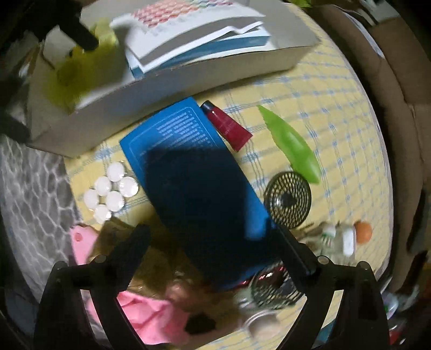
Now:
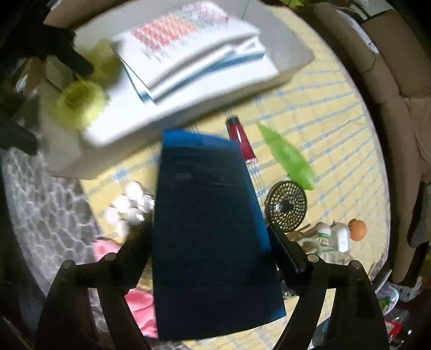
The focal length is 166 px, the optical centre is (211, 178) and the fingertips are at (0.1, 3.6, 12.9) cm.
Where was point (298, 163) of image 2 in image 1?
[302, 152]
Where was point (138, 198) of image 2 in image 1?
[120, 179]
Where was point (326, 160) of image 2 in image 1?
[332, 153]
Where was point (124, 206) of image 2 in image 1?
[104, 189]
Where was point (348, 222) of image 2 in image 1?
[354, 223]
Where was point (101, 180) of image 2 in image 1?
[84, 159]
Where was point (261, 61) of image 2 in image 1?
[264, 45]
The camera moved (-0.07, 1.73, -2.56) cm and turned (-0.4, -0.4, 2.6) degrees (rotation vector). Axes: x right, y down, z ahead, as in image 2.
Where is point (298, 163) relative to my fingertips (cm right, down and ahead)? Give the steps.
In image 1: (302, 152)
Lens distortion: too large to triangulate
Estimated depth ≈ 19.3 cm
Right of the camera ≈ 11.2 cm
Down from the camera ≈ -2.0 cm
Offset = (right, down, depth) - fingertips = (11.2, -2.0, 19.3) - (0.1, 3.6, 12.9) = (11.1, -5.6, 6.4) cm
Between the fingers? no
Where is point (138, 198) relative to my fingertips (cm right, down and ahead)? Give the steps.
In image 1: (120, 179)
Lens distortion: too large to triangulate
Estimated depth ≈ 15.9 cm
Right of the camera ≈ -7.6 cm
Down from the camera ≈ 2.0 cm
Offset = (right, down, depth) - fingertips = (-7.6, 2.0, 15.9) - (0.1, 3.6, 12.9) = (-7.7, -1.6, 3.0) cm
Between the fingers? no
